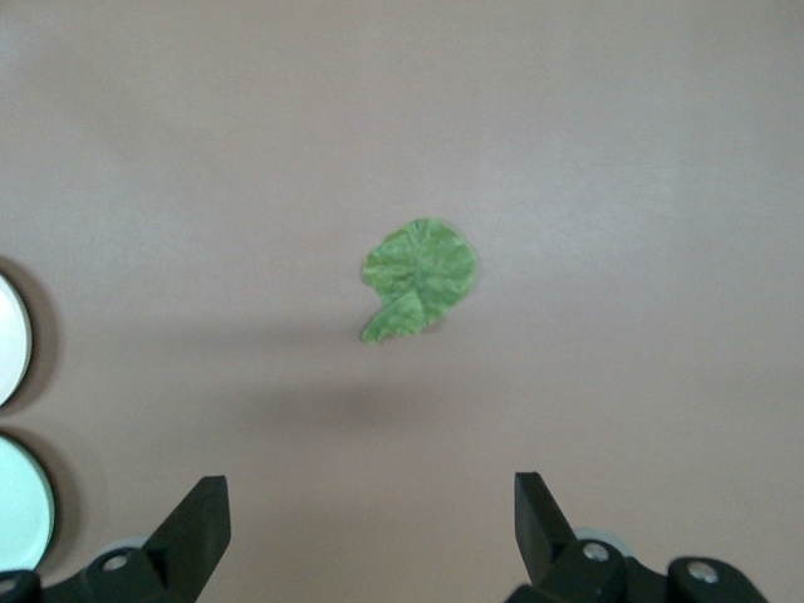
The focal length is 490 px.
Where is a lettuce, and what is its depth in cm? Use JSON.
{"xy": [422, 278], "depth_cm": 51.3}
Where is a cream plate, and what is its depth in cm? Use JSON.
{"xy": [8, 341], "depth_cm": 54.8}
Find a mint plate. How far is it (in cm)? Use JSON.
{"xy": [20, 515], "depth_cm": 55.9}
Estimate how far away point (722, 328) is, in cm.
48.8
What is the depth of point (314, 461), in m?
0.539
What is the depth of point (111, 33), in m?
0.529
